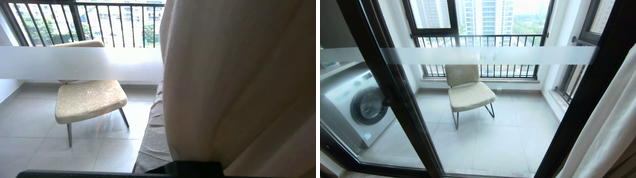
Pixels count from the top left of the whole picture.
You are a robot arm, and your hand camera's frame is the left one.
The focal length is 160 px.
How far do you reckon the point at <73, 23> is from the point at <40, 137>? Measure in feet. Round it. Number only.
4
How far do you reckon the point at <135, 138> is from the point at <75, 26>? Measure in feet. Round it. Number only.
5
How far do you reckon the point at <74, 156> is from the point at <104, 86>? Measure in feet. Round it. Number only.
2
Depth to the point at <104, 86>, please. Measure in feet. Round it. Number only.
5
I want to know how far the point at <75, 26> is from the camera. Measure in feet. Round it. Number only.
6
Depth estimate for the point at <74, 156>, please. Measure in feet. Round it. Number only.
5
